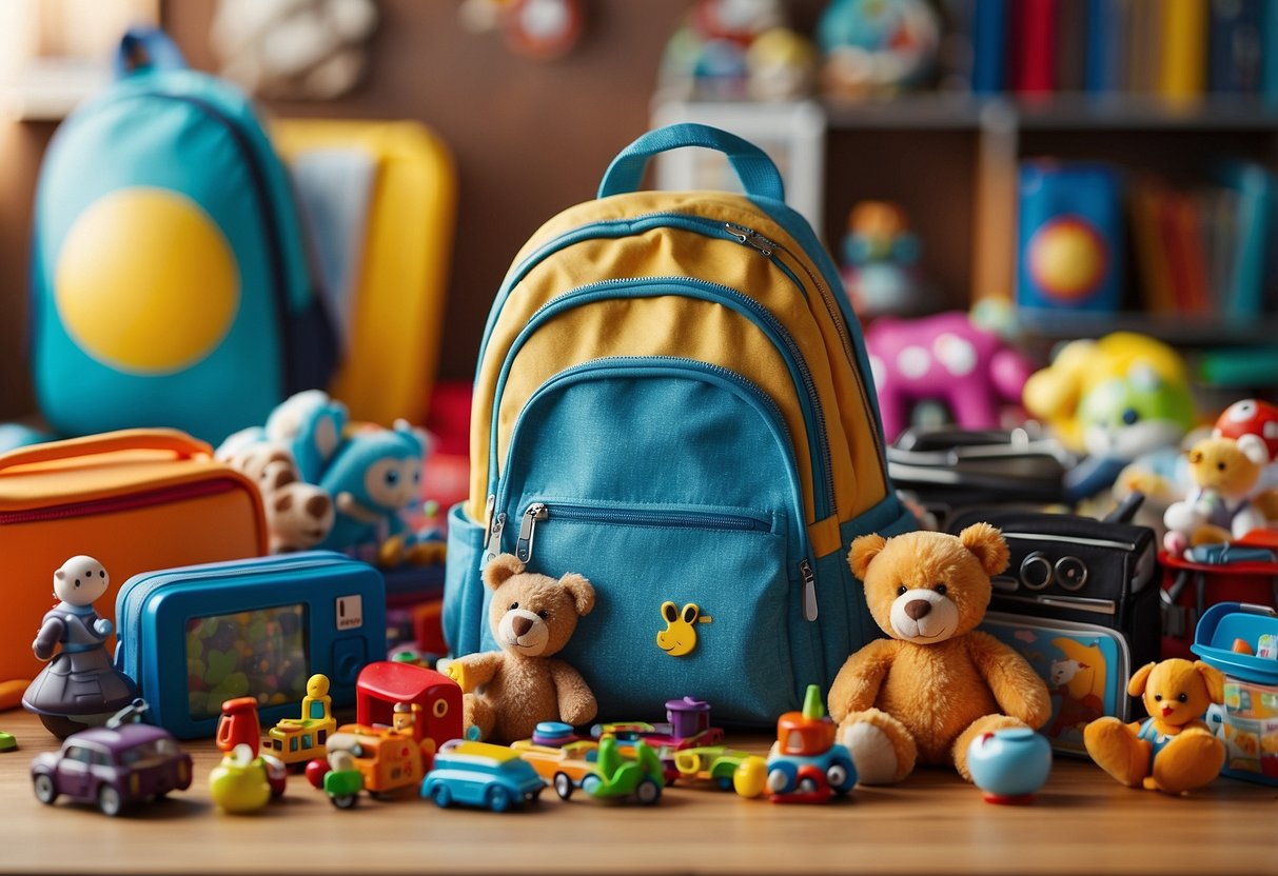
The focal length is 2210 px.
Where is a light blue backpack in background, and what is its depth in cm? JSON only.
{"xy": [169, 261], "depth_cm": 197.5}
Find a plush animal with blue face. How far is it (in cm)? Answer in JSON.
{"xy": [352, 472], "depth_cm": 158.3}
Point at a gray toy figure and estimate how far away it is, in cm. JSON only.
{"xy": [78, 657], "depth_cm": 130.1}
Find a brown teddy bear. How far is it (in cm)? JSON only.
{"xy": [929, 657], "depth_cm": 129.8}
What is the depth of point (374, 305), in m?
2.330
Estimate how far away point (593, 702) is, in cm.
133.4
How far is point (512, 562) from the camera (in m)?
1.357
